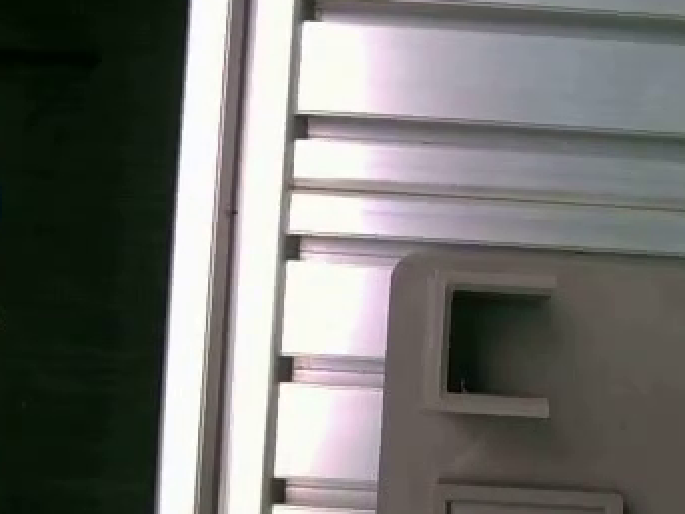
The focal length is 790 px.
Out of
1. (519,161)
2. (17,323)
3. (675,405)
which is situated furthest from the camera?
(17,323)

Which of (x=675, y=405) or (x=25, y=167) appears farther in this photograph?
(x=25, y=167)

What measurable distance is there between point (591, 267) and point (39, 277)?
1.052 metres

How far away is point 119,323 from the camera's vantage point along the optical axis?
1.153 meters

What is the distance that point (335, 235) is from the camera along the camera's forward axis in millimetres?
264

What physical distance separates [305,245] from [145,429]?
93.4 cm

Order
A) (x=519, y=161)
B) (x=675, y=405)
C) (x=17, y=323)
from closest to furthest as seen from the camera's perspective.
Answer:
(x=675, y=405), (x=519, y=161), (x=17, y=323)

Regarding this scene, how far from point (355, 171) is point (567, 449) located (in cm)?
11.4

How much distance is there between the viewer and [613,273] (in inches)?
9.67

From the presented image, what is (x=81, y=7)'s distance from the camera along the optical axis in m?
1.207

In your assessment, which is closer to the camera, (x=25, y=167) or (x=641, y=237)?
(x=641, y=237)

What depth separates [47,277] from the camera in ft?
3.845

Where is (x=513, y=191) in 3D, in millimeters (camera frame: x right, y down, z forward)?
(57, -22, 259)

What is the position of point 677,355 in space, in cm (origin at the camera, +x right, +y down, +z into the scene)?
(10.7, 3.1, 23.9)

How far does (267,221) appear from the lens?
0.877ft

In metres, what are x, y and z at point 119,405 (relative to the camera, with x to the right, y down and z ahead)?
(-0.307, 0.208, 1.139)

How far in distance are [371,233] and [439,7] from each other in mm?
79

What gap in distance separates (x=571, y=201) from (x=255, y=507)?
0.144m

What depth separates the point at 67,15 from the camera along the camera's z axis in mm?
1209

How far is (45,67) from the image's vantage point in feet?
3.958

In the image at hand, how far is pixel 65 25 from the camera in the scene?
1.208m

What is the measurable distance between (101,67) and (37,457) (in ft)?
1.816

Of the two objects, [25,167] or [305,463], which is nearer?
[305,463]
